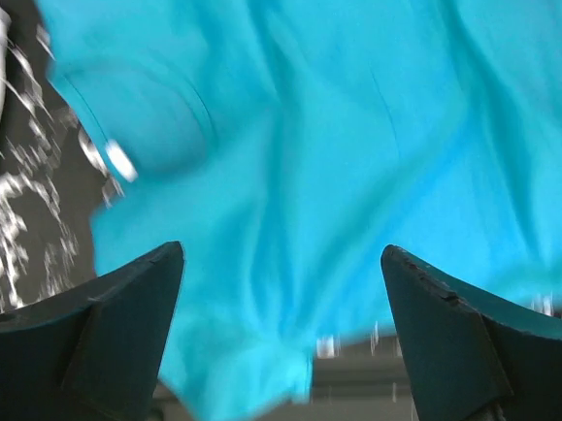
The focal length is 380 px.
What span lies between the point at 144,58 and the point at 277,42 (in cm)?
10.7

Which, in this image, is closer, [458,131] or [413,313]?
[413,313]

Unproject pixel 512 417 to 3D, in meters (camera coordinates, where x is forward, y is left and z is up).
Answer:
(0.068, -0.043, -0.038)

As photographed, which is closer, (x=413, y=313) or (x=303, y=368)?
(x=413, y=313)

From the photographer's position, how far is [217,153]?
30.6cm

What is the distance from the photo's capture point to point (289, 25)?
302mm

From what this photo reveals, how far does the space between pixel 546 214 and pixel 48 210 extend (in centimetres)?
43.5

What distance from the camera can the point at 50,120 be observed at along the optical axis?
0.310m

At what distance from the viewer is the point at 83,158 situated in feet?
1.033

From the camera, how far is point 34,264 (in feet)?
1.062

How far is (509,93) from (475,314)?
0.964 ft

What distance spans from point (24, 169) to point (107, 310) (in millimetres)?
287

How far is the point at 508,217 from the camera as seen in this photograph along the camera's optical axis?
34.0 centimetres

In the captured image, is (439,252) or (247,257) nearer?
(247,257)

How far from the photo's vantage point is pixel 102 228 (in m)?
0.309

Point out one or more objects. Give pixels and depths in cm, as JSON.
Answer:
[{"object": "teal t-shirt", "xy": [364, 117], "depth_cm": 31.9}]

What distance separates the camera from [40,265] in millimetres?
324

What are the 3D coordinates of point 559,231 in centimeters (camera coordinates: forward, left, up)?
(33.6, -25.4, -1.9)
